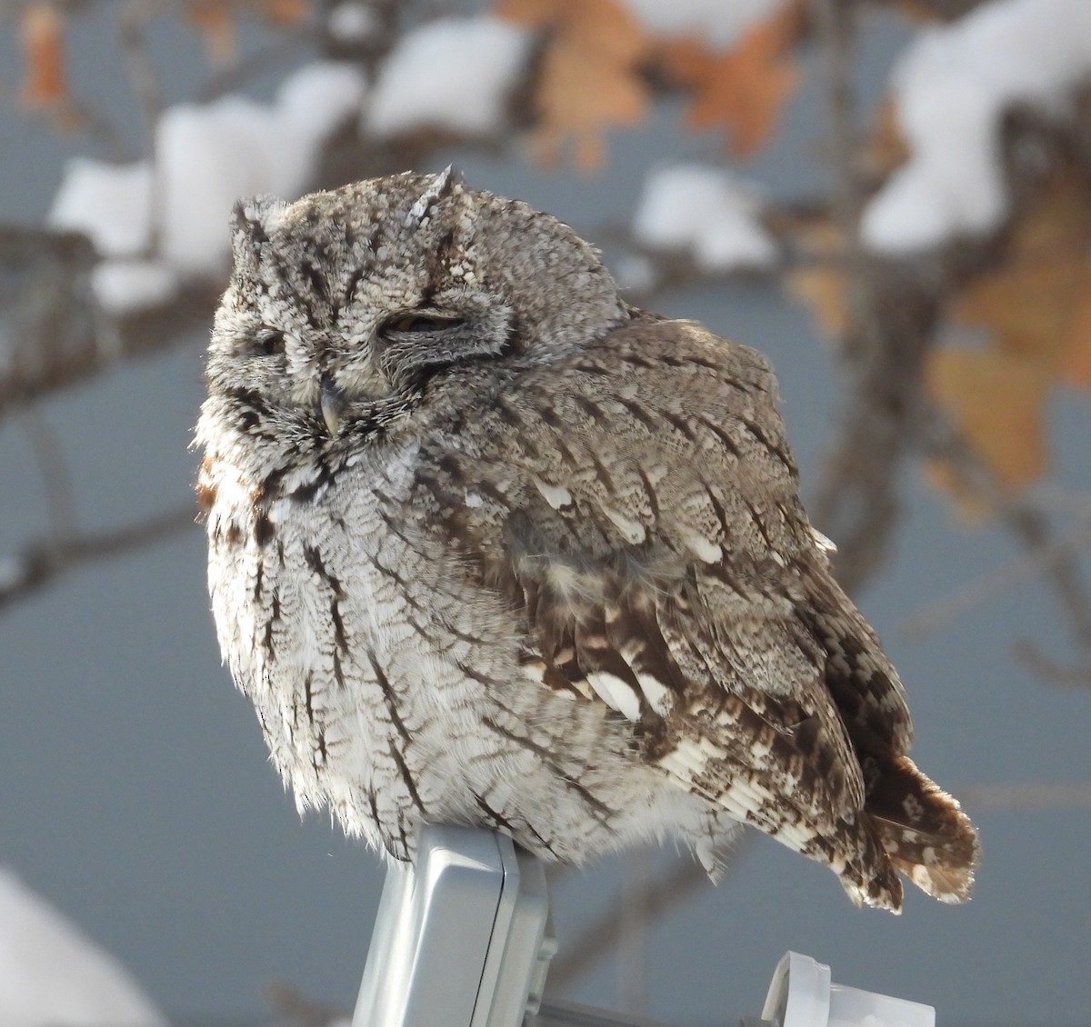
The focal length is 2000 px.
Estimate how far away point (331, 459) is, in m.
0.418
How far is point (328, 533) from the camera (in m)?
0.411
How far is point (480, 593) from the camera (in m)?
0.401
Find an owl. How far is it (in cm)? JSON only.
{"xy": [535, 556], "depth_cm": 40.2}
